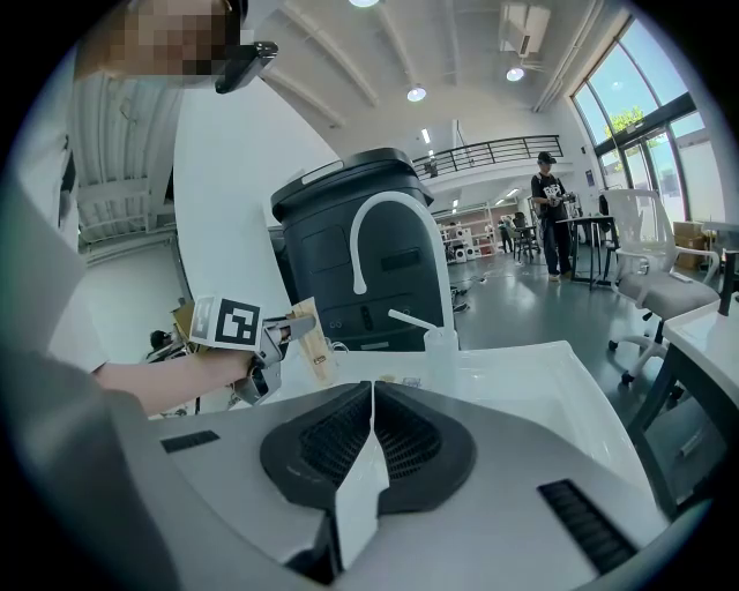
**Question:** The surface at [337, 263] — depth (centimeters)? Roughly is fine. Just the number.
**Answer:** 54

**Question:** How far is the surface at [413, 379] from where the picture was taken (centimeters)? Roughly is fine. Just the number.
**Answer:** 34

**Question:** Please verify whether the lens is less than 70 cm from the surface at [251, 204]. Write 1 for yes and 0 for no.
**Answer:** 1

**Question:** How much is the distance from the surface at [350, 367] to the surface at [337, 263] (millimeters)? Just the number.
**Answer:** 312

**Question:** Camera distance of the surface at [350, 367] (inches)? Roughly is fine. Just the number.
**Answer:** 17

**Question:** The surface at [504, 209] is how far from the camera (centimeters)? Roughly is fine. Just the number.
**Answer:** 388

